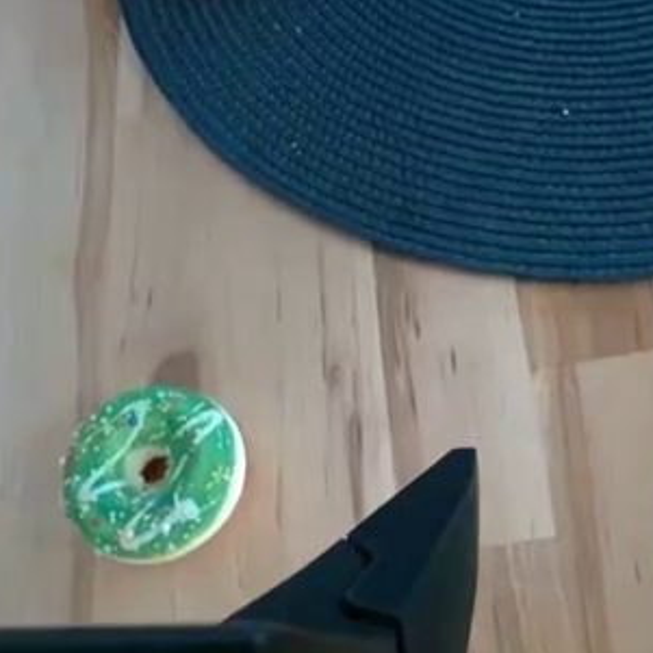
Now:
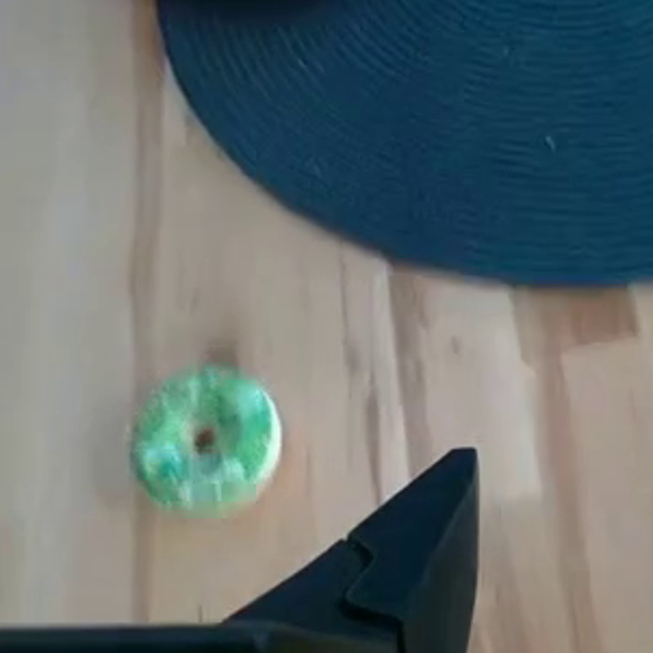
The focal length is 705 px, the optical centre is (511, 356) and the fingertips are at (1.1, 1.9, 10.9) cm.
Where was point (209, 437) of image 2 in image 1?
[159, 466]
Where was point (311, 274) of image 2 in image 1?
[285, 272]
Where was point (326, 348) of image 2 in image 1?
[301, 359]
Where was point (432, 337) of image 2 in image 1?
[426, 344]
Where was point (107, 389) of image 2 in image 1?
[41, 413]
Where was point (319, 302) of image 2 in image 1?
[294, 305]
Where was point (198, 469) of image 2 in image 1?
[144, 504]
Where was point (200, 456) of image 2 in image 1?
[147, 490]
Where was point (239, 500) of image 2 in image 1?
[193, 537]
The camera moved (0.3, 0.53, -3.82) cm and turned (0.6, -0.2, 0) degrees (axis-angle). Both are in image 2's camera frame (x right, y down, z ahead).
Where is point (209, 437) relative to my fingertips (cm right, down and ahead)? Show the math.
Same point in image 1: (159, 466)
Lens distortion: small
Corrected for the turn = (159, 466) rotated by (-0.6, 0.2, 0) degrees = (161, 473)
Parallax in x = 161 - 209 = -48 px
Pixels from centre = 161 - 511 = -350 px
Depth = (focal length * move right - pixels from centre * move ahead) / parallax = (705 * 0.3 - (-350) * (-3.82)) / (-48) = (211.5 - 1337) / (-48) = -1125.5 / (-48) = 23.4 cm
Right of the camera = (x - centre x) * depth / focal length = (209 - 511) * 23.4 / 705 = -10.0 cm
Down from the camera = (y - centre y) * depth / focal length = (437 - 356) * 23.4 / 705 = 2.7 cm
From the fingertips = (right, down, depth) - fingertips = (-10.0, 2.7, 23.4) - (1.1, 1.9, 10.9) = (-11.1, 0.8, 12.5) cm
Between the fingers? no
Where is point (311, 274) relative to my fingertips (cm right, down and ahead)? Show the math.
Same point in image 1: (285, 272)
Lens distortion: small
Corrected for the turn = (285, 272) rotated by (-0.6, 0.2, 0) degrees = (288, 280)
Parallax in x = 288 - 311 = -23 px
Pixels from centre = 288 - 511 = -223 px
Depth = (focal length * move right - pixels from centre * move ahead) / parallax = (705 * 0.3 - (-223) * (-3.82)) / (-23) = (211.5 - 851.86) / (-23) = -640.36 / (-23) = 27.8 cm
Right of the camera = (x - centre x) * depth / focal length = (311 - 511) * 27.8 / 705 = -7.9 cm
Down from the camera = (y - centre y) * depth / focal length = (274 - 356) * 27.8 / 705 = -3.2 cm
From the fingertips = (right, down, depth) - fingertips = (-7.9, -3.2, 27.8) - (1.1, 1.9, 10.9) = (-9.0, -5.1, 16.9) cm
Between the fingers? no
